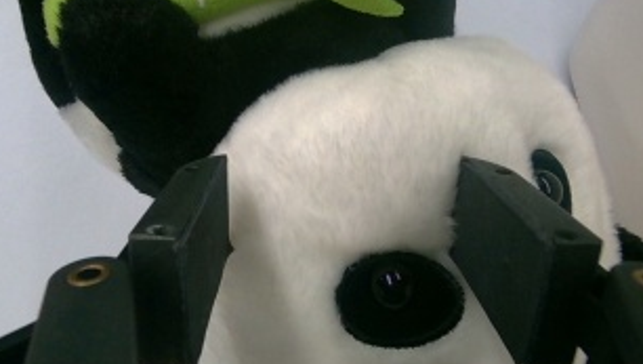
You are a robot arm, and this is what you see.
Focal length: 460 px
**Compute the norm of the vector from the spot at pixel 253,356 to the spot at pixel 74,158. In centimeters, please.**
Just about 16.5 centimeters.

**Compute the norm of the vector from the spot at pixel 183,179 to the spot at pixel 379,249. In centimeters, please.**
Just about 4.3 centimeters.

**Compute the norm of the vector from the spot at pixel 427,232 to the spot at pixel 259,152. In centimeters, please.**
Just about 3.9 centimeters.

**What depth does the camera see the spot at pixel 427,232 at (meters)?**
Its depth is about 0.098 meters.

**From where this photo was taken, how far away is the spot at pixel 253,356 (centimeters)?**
It's 10.4 centimeters away.

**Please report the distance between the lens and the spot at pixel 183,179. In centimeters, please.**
Roughly 8.3 centimeters from the viewpoint.

